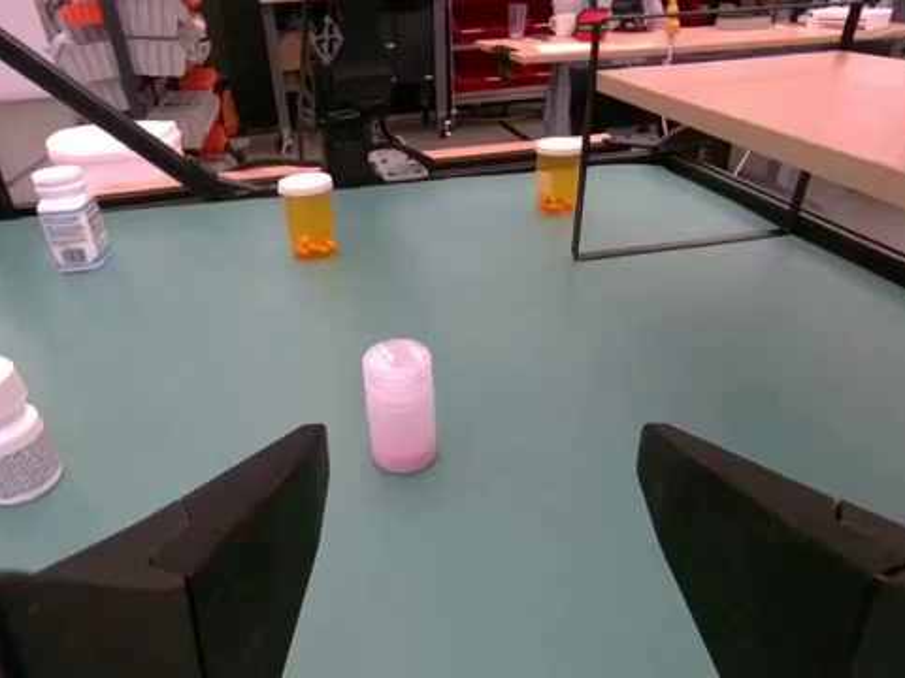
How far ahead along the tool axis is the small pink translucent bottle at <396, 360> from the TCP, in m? 0.163m more.
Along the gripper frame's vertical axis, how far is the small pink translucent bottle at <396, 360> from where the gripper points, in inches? It's 2.0in down in the gripper's frame.
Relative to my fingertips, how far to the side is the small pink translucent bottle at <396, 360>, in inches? 0.9in to the left or so.
